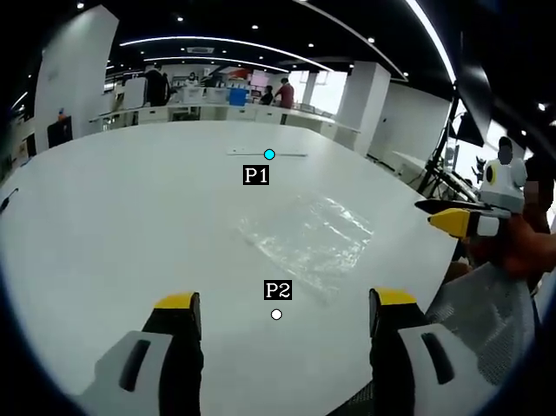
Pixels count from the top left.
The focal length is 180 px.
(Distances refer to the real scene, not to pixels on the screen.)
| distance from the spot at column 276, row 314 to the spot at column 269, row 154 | 0.53m |
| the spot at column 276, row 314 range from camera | 0.18m |
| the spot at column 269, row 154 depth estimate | 0.60m |
